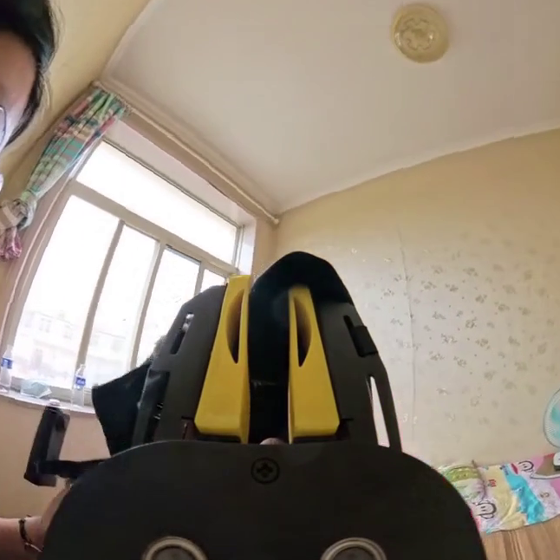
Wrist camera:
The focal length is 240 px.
Which lies at a shorter distance from the camera: the point at x=403, y=153 or the point at x=257, y=212?
A: the point at x=403, y=153
B: the point at x=257, y=212
A: the point at x=403, y=153
What's the range from the camera to the point at x=380, y=296?
A: 3.22 metres
B: 1.65 metres
C: 12.23 metres
D: 6.27 metres
B: 1.65 metres
Guess how far the point at x=107, y=285 is from the lens.
A: 1.31 metres
B: 0.77 metres
A: 1.31 metres
Let me know whether the point at x=424, y=235 is farther from the camera than 0.7 metres.
A: No
B: Yes
B: Yes
Estimate the distance from the camera to the point at x=393, y=159.
A: 1.27 metres
B: 0.86 metres
C: 1.87 metres
C: 1.87 metres
Along the viewing direction, how far away is the point at x=99, y=353?
A: 1.16 metres
B: 0.59 metres
A: 1.16 metres
